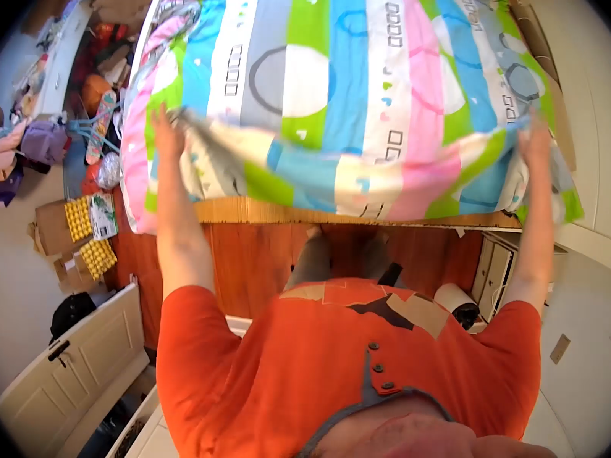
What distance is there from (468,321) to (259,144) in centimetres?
133.1

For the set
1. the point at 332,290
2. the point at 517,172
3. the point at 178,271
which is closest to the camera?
the point at 178,271

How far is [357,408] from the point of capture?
0.161 m

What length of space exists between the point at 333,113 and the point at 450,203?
0.493 metres

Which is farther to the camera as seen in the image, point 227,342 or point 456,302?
point 456,302

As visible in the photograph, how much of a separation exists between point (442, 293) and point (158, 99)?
1.720 m

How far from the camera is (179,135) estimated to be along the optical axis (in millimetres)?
412

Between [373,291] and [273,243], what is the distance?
39.48 inches

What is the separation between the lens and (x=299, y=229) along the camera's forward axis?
4.037ft

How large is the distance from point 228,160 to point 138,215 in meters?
0.489

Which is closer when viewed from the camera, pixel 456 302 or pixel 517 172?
pixel 517 172

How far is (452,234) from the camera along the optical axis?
1.140m

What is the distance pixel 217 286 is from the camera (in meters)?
1.420

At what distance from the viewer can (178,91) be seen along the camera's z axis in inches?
28.70

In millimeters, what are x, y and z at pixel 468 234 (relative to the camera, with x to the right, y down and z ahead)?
(957, 25, 1142)

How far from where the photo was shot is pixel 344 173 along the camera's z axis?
0.488m

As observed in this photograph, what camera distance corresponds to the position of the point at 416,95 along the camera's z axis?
64.5 centimetres

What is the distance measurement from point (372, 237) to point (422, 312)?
96.3 centimetres

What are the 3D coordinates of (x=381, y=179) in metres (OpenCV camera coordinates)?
(0.172, -0.115, 0.507)

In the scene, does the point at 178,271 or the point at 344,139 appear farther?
the point at 344,139

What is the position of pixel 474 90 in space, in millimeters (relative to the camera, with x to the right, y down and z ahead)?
(632, -535, 600)

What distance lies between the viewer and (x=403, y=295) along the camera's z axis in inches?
11.94

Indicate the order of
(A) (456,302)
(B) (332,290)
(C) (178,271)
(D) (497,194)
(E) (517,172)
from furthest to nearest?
(A) (456,302) → (D) (497,194) → (E) (517,172) → (B) (332,290) → (C) (178,271)
